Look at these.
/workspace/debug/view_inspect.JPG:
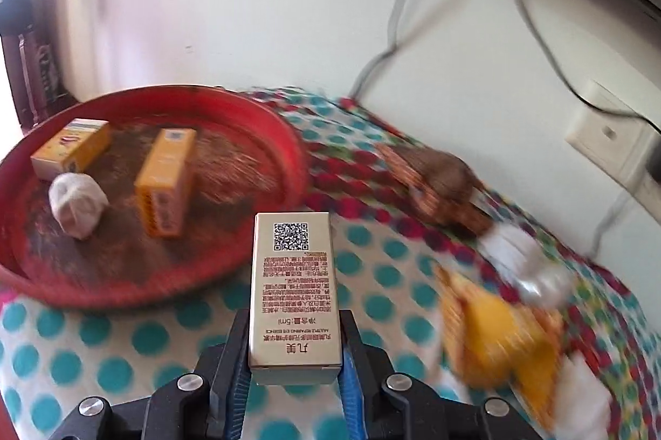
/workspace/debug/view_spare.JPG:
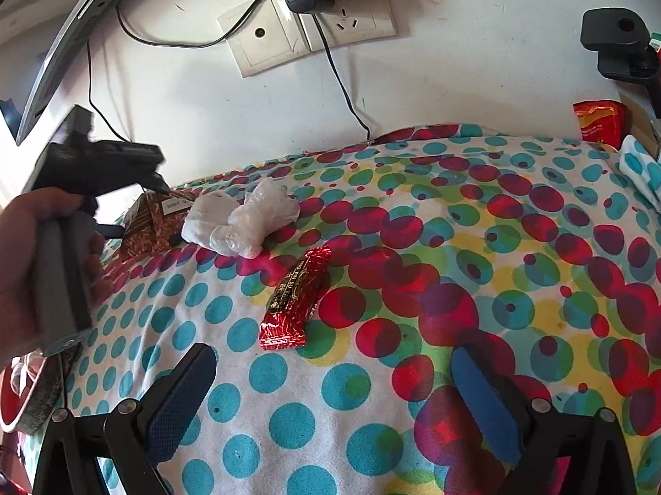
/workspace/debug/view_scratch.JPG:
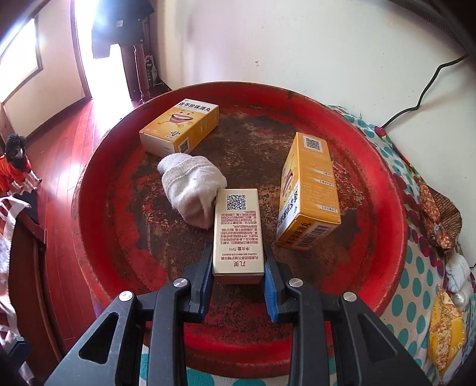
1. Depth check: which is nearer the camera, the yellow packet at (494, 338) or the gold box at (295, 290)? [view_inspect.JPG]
The gold box
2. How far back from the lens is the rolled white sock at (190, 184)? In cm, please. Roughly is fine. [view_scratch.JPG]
12 centimetres
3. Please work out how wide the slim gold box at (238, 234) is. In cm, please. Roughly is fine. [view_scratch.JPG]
3 centimetres
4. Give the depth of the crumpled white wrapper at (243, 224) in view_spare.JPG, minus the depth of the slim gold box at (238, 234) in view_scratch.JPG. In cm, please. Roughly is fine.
8 centimetres
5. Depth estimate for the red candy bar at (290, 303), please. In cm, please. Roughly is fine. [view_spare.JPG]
15 centimetres
